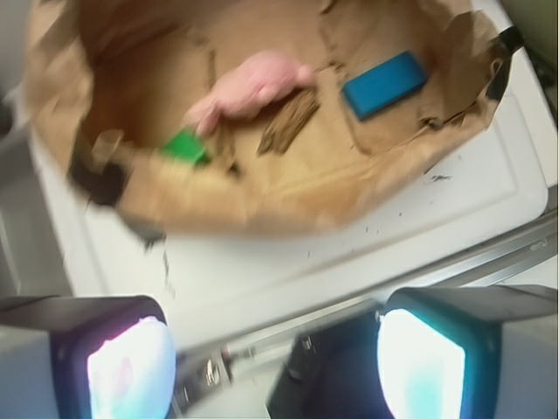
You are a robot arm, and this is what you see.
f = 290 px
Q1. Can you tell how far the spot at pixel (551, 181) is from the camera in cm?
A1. ~22.9 cm

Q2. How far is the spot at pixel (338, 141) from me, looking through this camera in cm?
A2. ~23.8 cm

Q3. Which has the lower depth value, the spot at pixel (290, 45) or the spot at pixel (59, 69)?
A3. The spot at pixel (59, 69)

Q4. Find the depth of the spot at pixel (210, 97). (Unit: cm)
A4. ~20.9 cm

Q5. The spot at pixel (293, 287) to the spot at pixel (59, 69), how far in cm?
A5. ~21.0 cm

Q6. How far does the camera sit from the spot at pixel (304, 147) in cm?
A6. ~23.9 cm

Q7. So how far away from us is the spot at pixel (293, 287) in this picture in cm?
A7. ~23.3 cm

